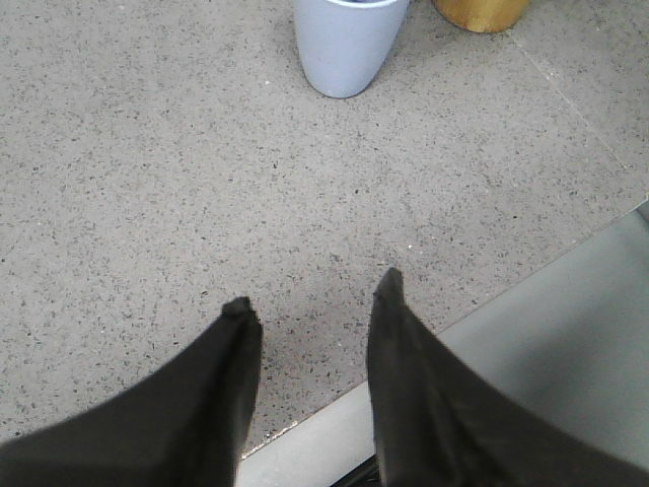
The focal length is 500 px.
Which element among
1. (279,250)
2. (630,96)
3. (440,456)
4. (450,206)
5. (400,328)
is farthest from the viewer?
(630,96)

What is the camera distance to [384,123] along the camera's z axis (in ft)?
1.250

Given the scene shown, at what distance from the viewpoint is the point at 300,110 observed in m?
0.380

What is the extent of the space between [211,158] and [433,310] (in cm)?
18.8

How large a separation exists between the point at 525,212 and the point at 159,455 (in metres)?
0.344

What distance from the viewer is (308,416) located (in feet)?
0.977

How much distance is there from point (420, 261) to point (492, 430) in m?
0.275

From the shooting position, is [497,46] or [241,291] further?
[497,46]

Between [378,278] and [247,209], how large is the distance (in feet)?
0.334

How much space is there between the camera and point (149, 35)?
15.62 inches

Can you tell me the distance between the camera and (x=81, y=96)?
37.0 centimetres

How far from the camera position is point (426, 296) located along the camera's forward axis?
33.1cm

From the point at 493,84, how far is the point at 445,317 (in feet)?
0.645

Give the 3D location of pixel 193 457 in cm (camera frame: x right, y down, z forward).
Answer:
(-1.8, 3.3, 6.9)

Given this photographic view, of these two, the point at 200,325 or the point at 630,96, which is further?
the point at 630,96

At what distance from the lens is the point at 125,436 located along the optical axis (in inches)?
2.52

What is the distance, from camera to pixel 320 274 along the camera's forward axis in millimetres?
332

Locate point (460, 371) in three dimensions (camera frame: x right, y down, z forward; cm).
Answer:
(2.3, 2.6, 8.6)

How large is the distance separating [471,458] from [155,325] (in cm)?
27.7

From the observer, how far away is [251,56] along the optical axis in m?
0.396

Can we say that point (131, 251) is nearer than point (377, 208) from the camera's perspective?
Yes

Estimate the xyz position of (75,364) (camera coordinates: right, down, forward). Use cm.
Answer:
(-14.9, 8.6, 30.0)

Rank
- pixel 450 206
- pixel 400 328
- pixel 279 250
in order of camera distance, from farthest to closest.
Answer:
1. pixel 450 206
2. pixel 279 250
3. pixel 400 328
